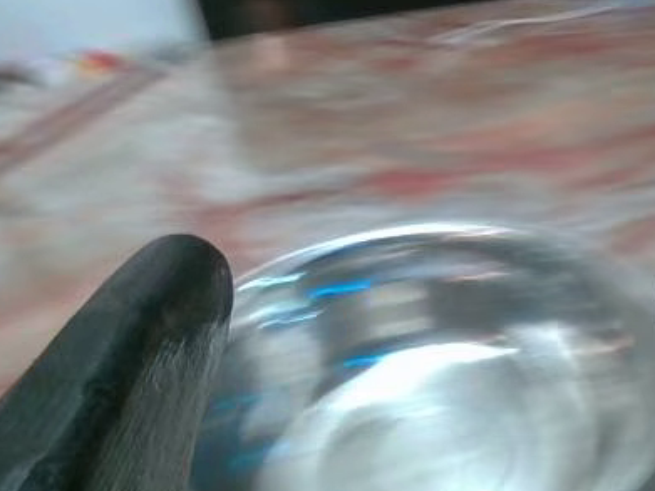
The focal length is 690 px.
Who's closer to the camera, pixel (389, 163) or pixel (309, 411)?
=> pixel (309, 411)
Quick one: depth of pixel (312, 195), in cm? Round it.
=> 42
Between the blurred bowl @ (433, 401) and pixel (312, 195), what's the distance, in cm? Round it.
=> 23
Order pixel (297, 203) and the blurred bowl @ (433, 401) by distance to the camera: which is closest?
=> blurred bowl @ (433, 401)
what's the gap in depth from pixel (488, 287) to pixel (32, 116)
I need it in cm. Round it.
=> 68
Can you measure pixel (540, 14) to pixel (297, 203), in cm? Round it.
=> 48
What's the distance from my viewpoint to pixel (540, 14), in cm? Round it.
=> 74
